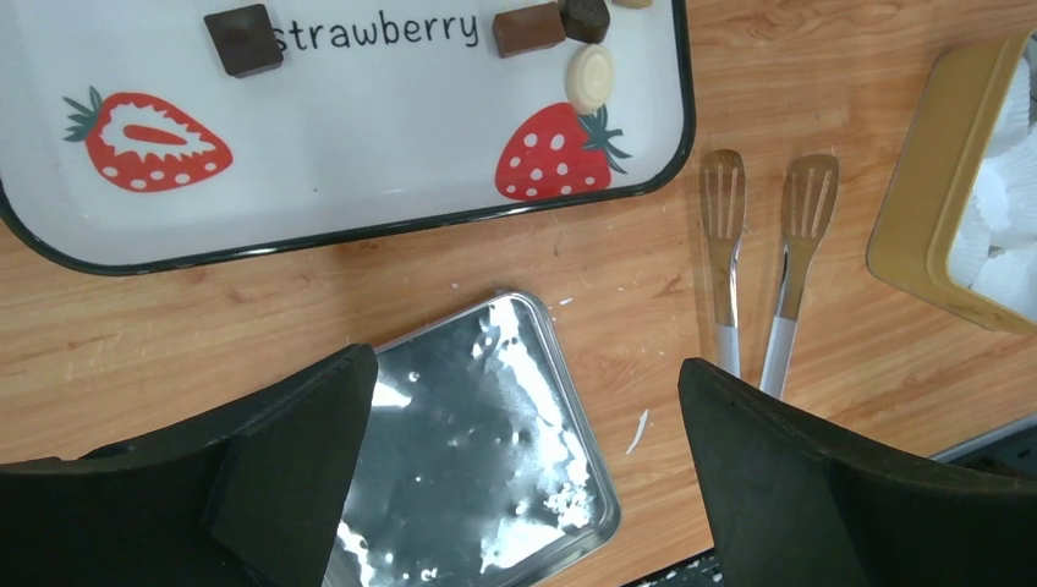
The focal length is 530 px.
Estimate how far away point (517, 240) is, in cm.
31.6
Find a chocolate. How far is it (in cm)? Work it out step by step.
Position in the image: (239, 27)
Opposite edges: (217, 50), (272, 30)
Apparent span = √((272 - 217)² + (50 - 30)²) = 59 px
True span ≈ 2.6 cm
Distance from the camera = focal length × true span / apparent span = 530 × 2.6 / 59 = 23.4 cm
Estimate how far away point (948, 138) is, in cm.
36.5
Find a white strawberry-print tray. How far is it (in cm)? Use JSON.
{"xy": [177, 165], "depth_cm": 25.7}
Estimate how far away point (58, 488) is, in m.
0.05
